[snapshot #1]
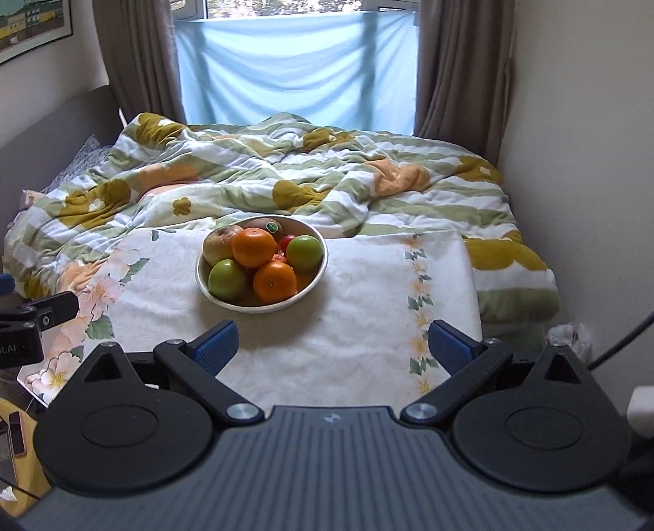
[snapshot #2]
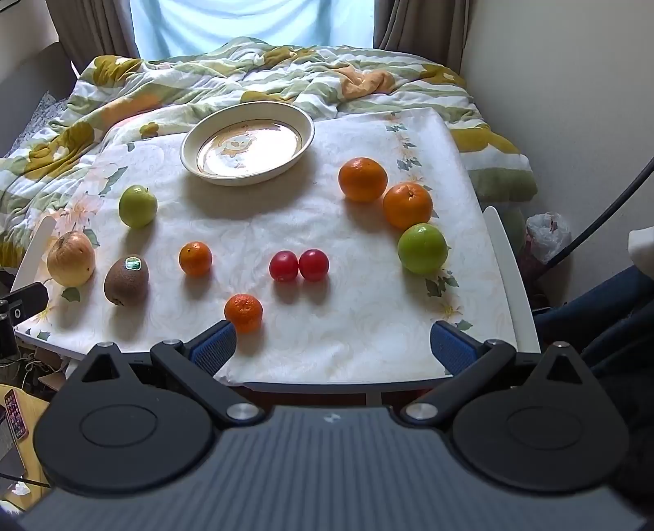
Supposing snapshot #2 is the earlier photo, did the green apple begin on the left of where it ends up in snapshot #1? No.
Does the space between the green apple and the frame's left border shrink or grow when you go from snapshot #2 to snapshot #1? Shrink.
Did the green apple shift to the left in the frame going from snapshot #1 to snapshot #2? No.
